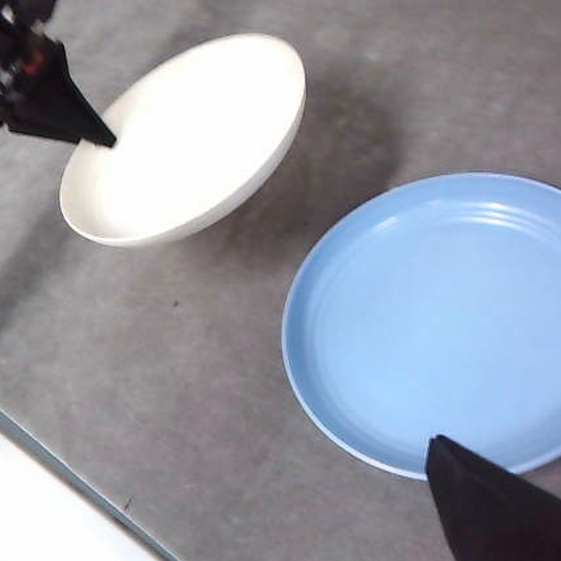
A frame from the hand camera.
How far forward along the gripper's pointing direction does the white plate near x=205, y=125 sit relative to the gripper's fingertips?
approx. 363 millimetres
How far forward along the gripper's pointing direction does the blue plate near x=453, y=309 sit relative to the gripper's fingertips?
approx. 239 millimetres
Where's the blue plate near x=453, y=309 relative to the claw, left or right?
right
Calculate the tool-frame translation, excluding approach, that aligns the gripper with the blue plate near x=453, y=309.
right 151 millimetres / down 58 millimetres
